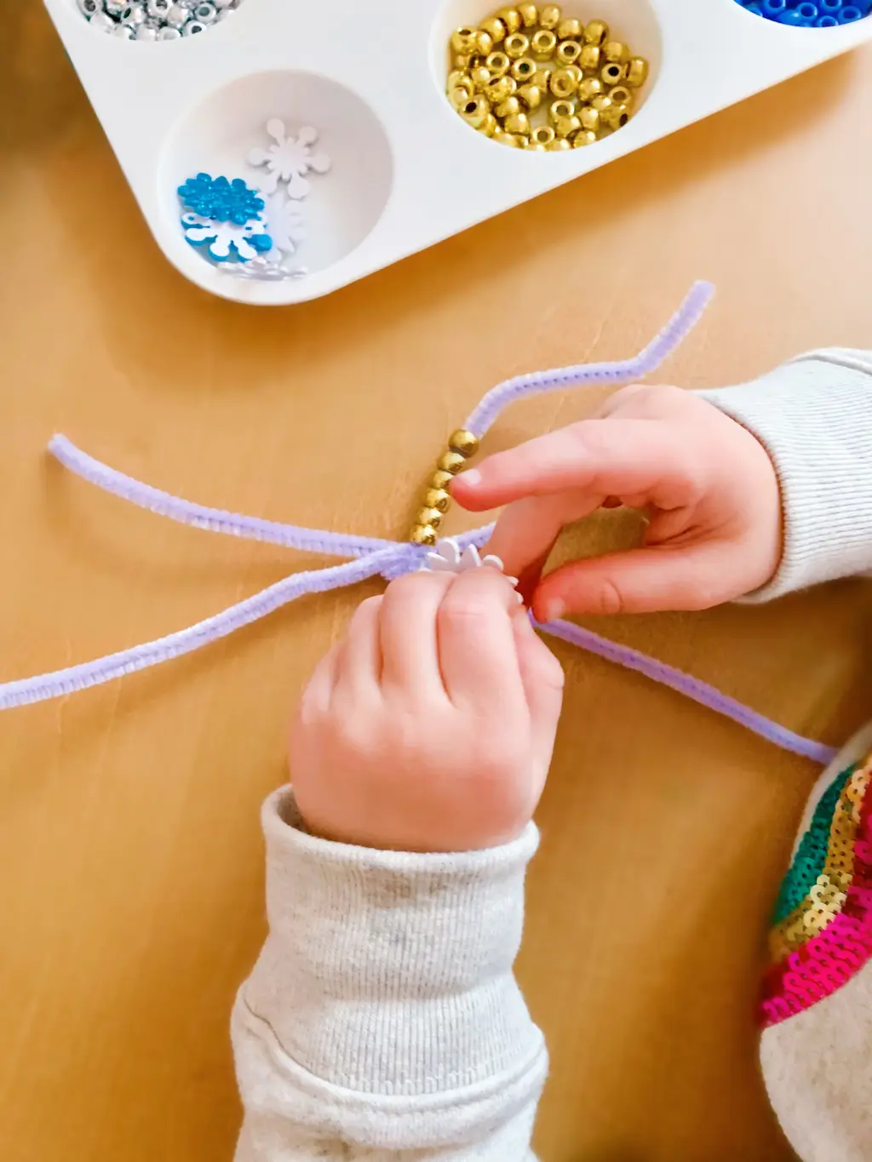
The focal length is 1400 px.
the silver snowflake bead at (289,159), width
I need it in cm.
2.6 cm
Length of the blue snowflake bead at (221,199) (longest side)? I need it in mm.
25 mm
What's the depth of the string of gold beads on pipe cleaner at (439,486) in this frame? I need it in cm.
38.5 cm
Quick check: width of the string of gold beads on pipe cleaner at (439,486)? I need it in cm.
0.7 cm
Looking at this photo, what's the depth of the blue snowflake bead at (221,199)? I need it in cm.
41.1 cm
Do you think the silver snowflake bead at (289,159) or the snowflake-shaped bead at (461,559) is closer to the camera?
the snowflake-shaped bead
